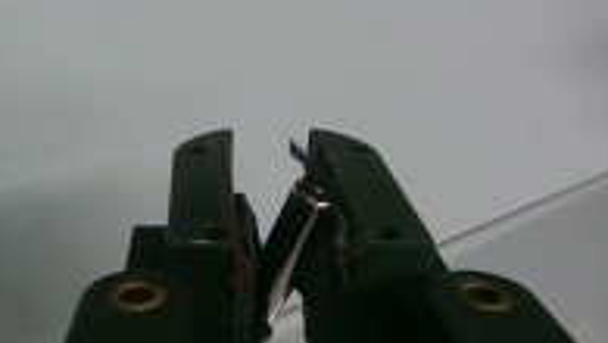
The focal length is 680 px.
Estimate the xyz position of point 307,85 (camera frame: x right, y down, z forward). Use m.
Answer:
(0.000, -0.026, 0.206)

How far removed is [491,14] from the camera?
30.0cm

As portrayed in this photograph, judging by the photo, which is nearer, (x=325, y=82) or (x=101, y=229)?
(x=101, y=229)

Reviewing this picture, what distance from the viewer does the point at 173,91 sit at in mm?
174

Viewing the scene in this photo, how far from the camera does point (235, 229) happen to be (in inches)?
3.21

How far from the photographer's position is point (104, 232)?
5.56 inches

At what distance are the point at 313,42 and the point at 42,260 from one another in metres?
0.121

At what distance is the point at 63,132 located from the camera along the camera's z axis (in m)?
0.148

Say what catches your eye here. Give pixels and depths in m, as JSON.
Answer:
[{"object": "thin metal pin", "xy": [297, 238], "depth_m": 0.089}]

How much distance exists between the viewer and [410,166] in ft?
0.694

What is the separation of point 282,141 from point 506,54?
0.139 meters

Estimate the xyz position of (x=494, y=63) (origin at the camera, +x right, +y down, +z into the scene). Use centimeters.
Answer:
(7.3, -4.2, 27.7)

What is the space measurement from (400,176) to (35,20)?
0.112 m

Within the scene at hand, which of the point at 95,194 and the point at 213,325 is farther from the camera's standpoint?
the point at 95,194

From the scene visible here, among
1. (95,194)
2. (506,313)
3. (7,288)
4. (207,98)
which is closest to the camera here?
(506,313)

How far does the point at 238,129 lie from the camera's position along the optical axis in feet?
0.590

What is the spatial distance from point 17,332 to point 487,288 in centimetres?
8.7

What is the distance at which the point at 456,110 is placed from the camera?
0.799 ft
